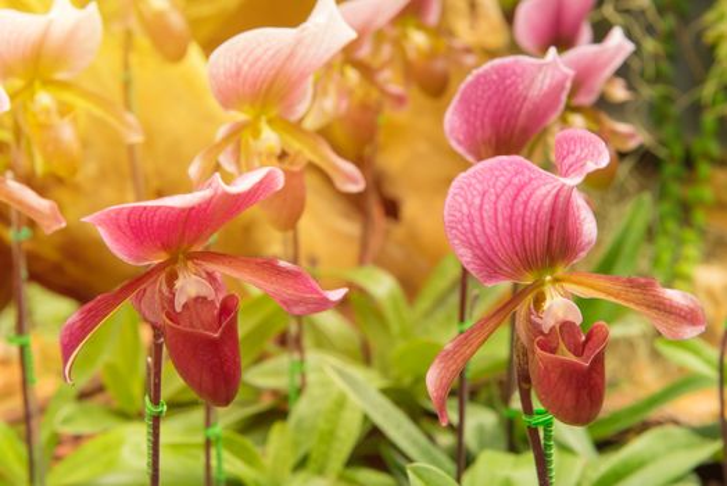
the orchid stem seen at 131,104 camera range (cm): 79.3
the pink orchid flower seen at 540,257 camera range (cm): 48.2
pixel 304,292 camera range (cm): 49.4
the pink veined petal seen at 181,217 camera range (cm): 46.6
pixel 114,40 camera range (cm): 96.4
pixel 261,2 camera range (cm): 104.5
